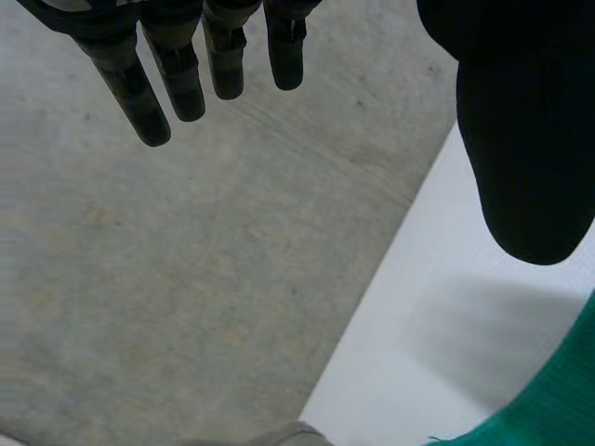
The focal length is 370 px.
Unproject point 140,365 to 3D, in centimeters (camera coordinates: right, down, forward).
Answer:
(-22.9, 20.3, 52.8)

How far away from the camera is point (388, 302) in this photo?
0.475m

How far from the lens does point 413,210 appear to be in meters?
0.565

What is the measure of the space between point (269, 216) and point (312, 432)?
34.6cm

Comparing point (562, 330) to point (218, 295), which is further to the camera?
point (218, 295)

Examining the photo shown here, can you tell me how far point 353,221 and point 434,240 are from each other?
0.156 meters

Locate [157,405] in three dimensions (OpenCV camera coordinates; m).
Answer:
(-0.206, 0.263, 0.530)

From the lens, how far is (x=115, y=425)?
522 millimetres

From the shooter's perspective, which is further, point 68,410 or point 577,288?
point 68,410

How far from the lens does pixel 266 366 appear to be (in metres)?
0.552

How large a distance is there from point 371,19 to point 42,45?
0.494 metres

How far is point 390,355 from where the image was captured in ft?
1.305

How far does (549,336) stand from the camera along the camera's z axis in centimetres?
22.9

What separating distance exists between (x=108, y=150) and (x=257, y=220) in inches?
9.38

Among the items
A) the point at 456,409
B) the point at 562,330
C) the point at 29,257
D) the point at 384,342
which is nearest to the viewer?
the point at 562,330

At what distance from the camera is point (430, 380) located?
0.313 metres

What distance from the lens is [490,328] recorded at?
279 millimetres

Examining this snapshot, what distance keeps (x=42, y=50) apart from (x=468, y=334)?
0.649m

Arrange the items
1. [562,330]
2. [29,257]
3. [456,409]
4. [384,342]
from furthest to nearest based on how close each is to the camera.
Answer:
[29,257]
[384,342]
[456,409]
[562,330]

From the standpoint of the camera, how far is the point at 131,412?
1.723 ft

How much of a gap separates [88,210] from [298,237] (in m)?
0.307

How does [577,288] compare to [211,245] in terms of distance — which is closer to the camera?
[577,288]

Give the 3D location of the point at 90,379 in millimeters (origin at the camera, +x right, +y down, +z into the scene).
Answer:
(-298, 220, 518)
